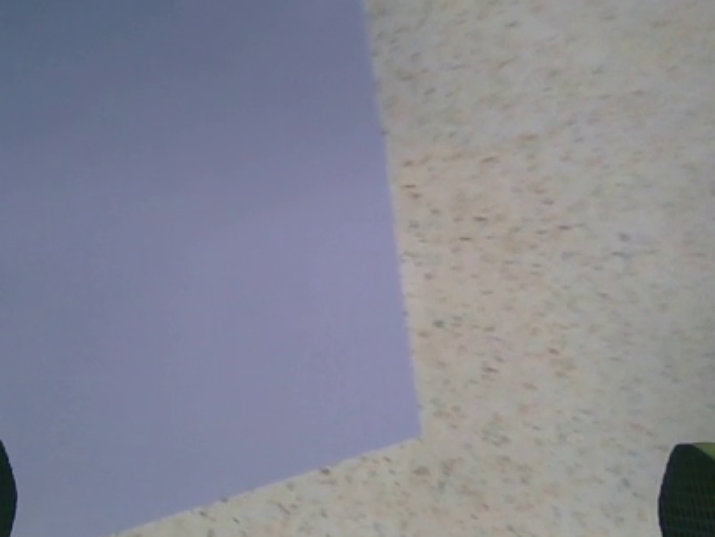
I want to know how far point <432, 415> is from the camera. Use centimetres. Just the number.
24.9
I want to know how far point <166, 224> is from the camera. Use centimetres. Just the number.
19.9
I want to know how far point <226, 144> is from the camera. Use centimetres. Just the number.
21.0
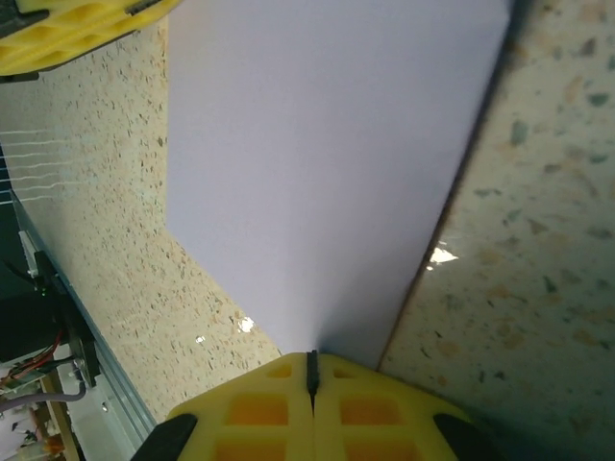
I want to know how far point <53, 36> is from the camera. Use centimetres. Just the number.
8.4
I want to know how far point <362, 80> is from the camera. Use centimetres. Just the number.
6.5
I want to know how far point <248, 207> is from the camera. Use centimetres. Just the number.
10.1
